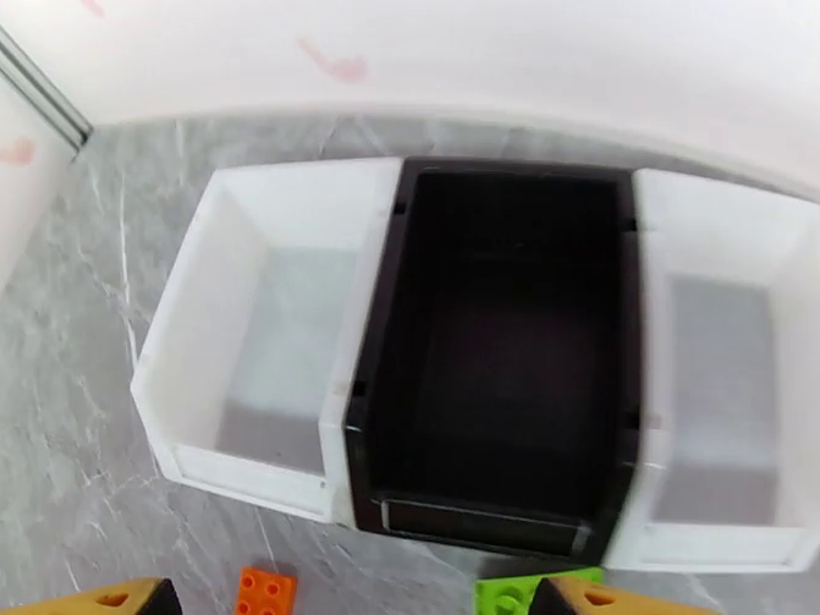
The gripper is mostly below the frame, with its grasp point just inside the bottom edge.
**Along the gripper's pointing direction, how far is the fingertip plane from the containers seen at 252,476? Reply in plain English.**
The remaining forward travel before the fingers are even with the containers seen at 252,476 is 140 mm.

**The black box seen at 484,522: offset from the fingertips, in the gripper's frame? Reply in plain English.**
The TCP reaches the black box seen at 484,522 after a tool-frame translation of 57 mm right, 75 mm down and 94 mm forward.

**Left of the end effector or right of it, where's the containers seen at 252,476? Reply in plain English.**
To reach the containers seen at 252,476, the hand has to go left.

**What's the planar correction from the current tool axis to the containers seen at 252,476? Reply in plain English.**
To line the gripper up with the containers seen at 252,476 in its own frame, it should move 51 mm left and 86 mm down.

